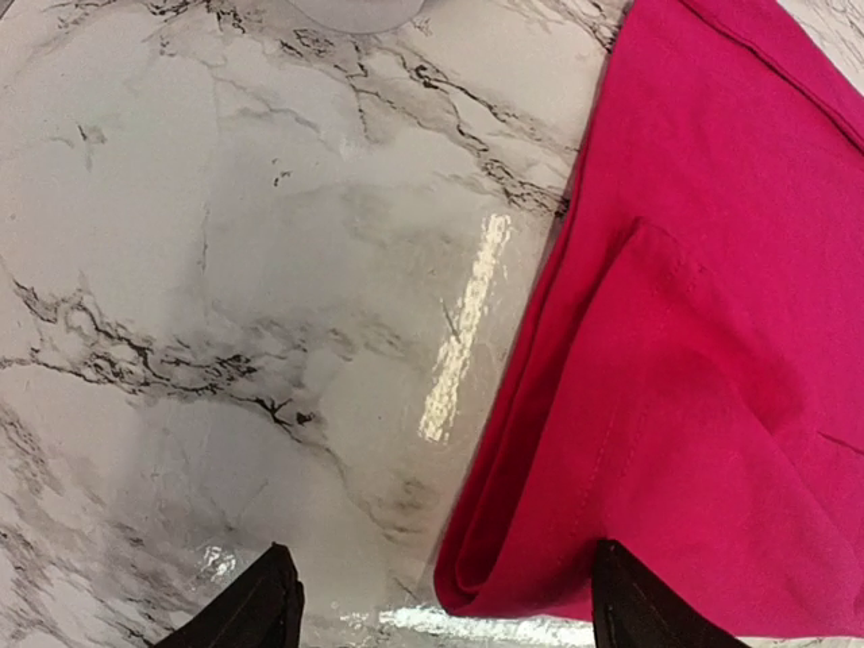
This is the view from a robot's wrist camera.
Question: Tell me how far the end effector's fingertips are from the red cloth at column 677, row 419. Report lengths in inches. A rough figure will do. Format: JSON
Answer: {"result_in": 3}

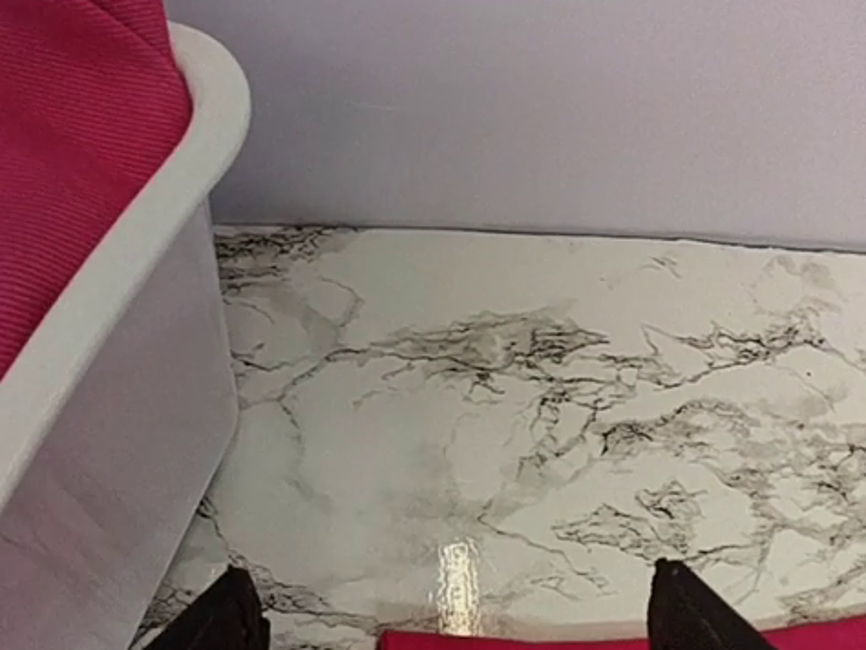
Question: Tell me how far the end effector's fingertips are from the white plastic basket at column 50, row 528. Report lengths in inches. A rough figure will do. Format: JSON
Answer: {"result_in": 3}

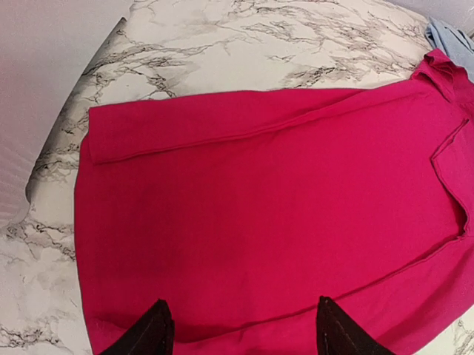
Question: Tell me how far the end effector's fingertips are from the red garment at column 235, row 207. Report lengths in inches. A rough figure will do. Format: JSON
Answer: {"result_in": 4}

